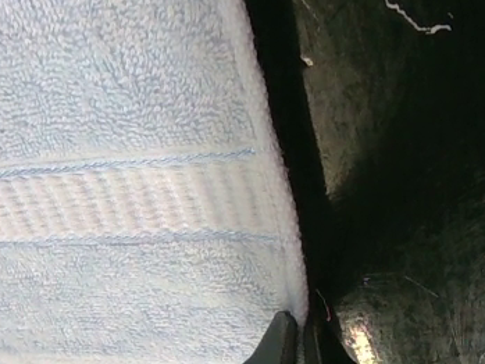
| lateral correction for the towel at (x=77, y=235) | left: 0.066 m |
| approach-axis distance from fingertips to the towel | 0.027 m |
